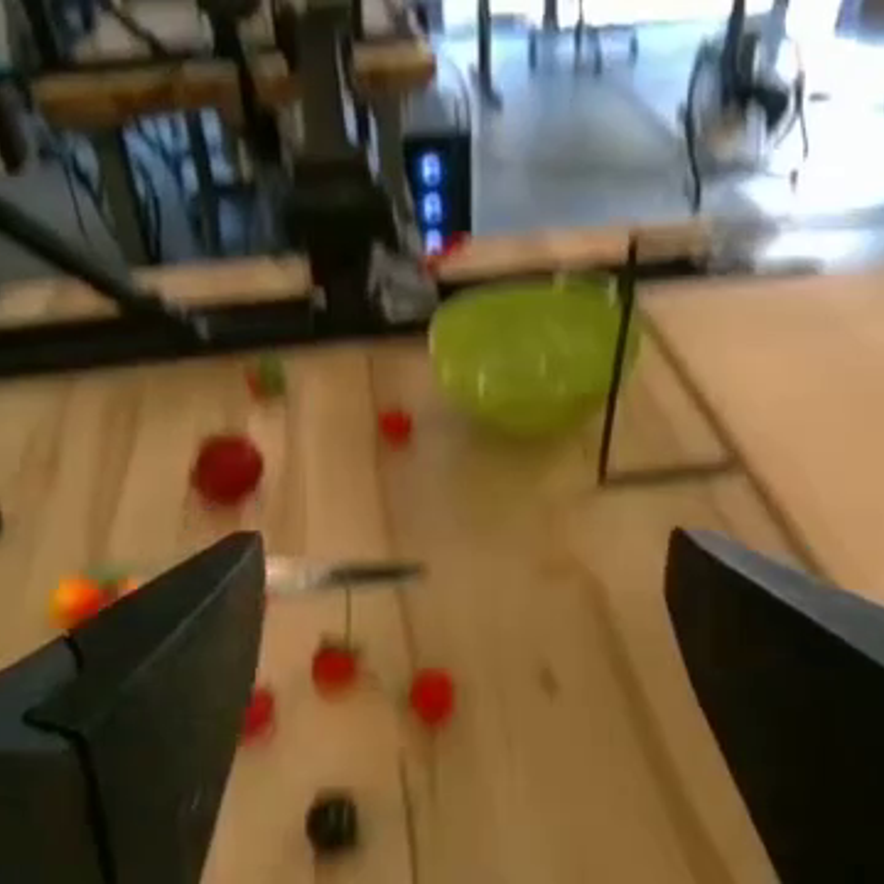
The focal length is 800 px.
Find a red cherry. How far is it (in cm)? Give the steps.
Pixel: (229, 465)
Edges: (192, 470), (261, 470)
Apparent size = 261 - 192 = 69 px
True size: about 4.6 cm
Depth = focal length * true size / apparent size = 800 * 4.6 / 69 = 53.3 cm
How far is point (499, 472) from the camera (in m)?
0.560
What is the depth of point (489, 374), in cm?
60.2
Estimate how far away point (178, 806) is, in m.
0.074
